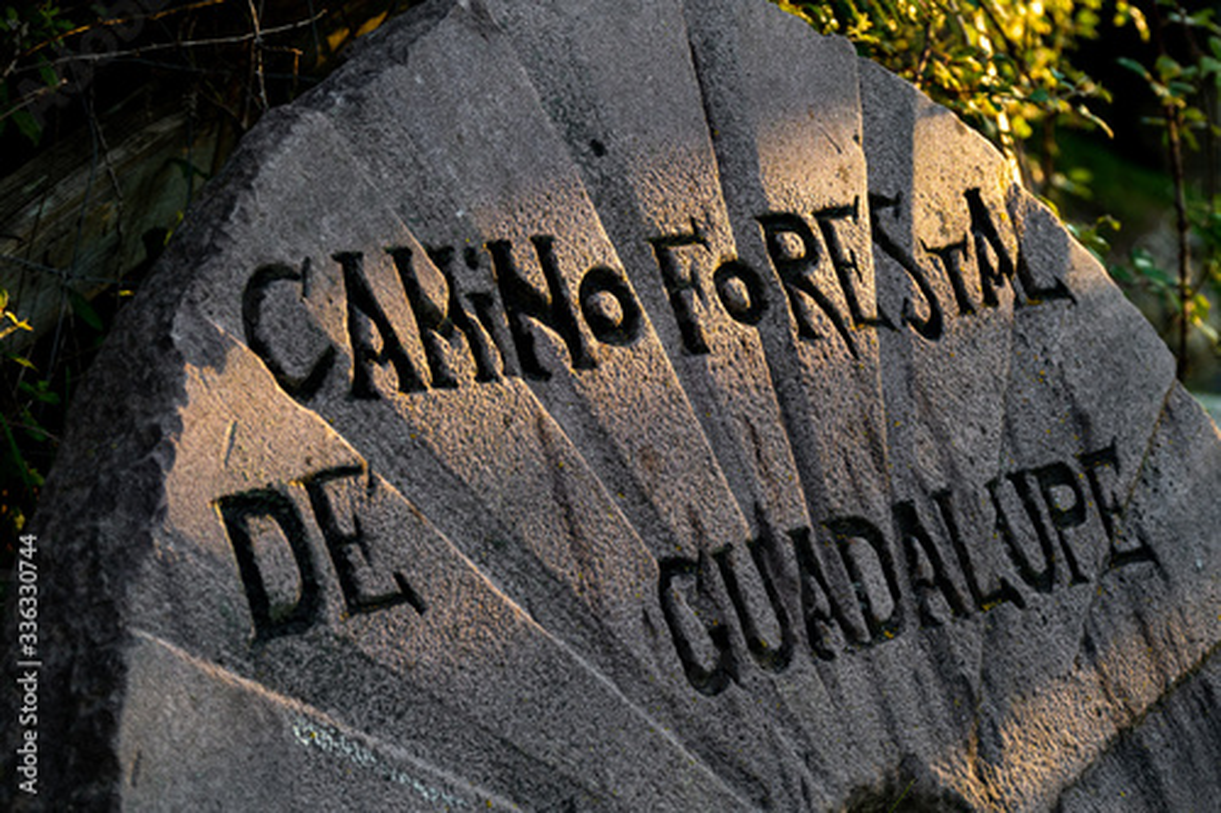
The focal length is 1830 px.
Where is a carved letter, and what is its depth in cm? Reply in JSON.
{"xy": [277, 557], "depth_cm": 114.3}
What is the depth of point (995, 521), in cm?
150.2
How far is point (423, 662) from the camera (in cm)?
118.1
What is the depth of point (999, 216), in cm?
159.2
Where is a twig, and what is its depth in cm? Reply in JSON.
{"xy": [179, 45], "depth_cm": 138.2}
